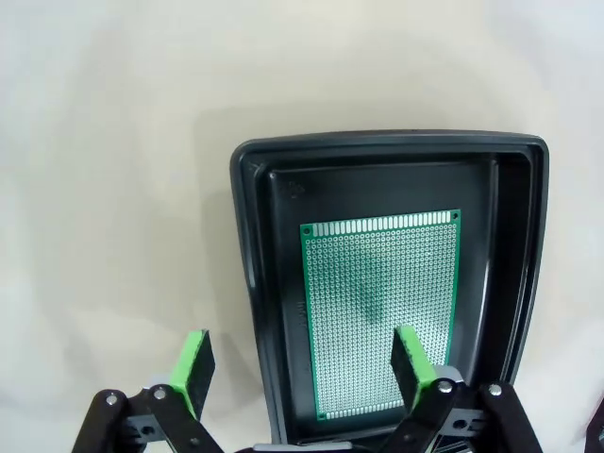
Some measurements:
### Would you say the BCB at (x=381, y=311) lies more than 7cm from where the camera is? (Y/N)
Y.

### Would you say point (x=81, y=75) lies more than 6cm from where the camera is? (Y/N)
Y.

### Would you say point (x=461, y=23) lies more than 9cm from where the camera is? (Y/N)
Y.

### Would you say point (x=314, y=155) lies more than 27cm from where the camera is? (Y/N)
N.

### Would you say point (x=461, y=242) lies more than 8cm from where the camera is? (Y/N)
Y.

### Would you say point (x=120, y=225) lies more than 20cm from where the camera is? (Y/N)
N.

